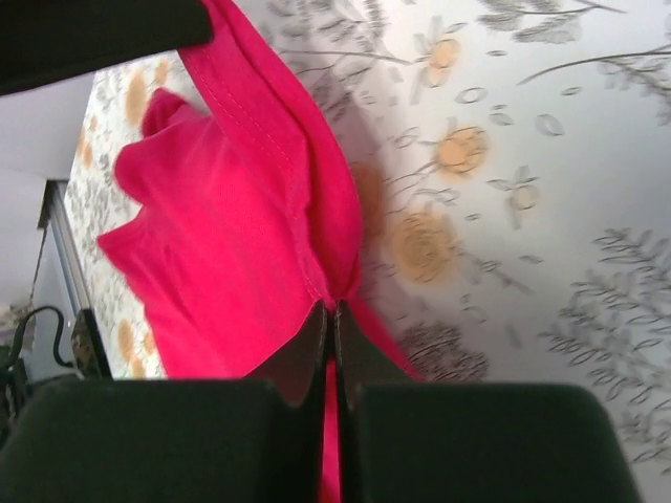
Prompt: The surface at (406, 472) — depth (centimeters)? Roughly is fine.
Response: 3

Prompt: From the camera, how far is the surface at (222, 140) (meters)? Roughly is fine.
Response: 0.22

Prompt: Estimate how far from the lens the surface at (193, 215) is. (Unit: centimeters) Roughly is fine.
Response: 24

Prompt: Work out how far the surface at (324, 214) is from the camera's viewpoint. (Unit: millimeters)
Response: 157

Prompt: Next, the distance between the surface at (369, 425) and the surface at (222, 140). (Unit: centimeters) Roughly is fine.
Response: 21

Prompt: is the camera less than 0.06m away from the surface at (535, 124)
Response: No

